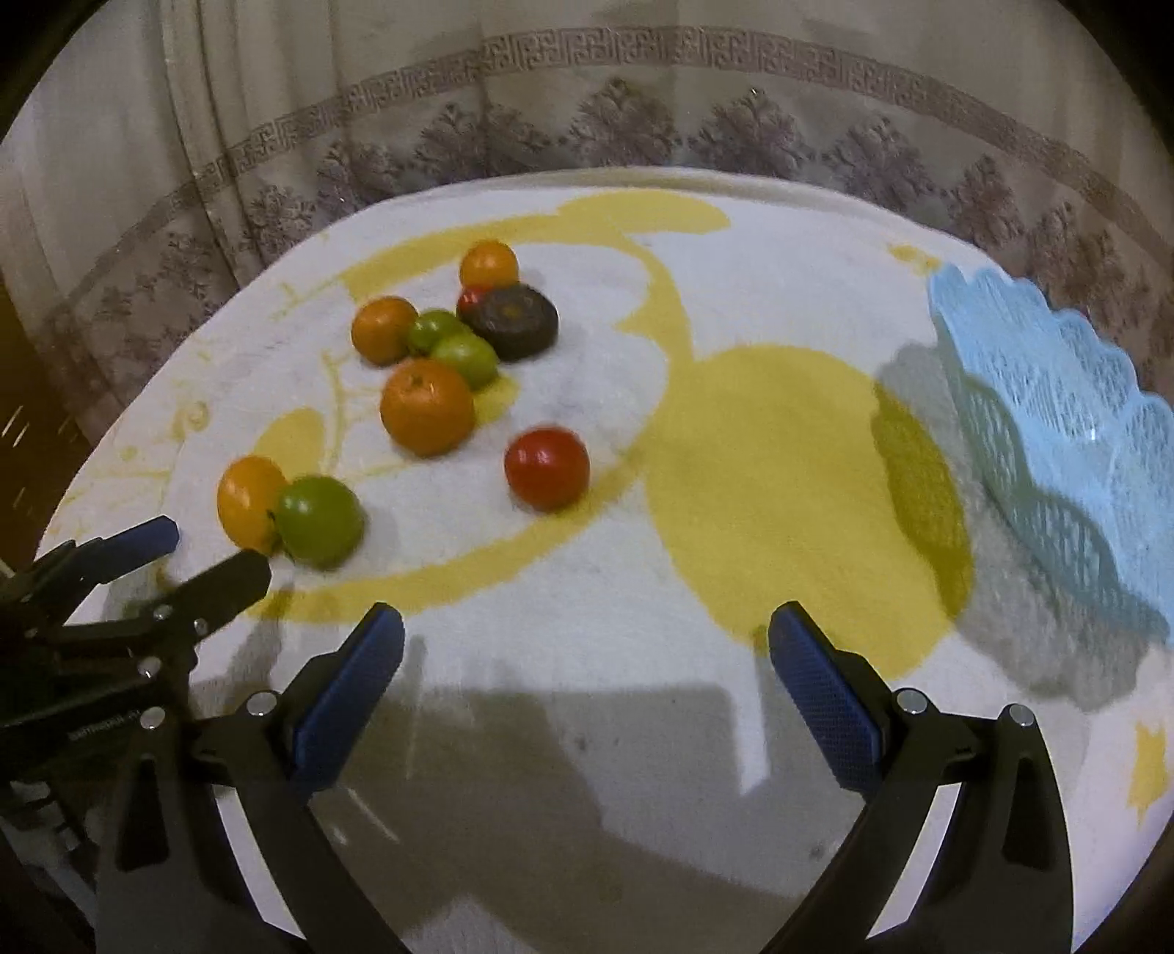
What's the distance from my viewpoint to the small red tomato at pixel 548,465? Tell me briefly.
Roughly 5.9 inches from the viewpoint.

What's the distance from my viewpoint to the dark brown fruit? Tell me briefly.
Roughly 8.1 inches from the viewpoint.

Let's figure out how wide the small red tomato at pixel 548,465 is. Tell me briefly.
Maybe 1.1 inches.

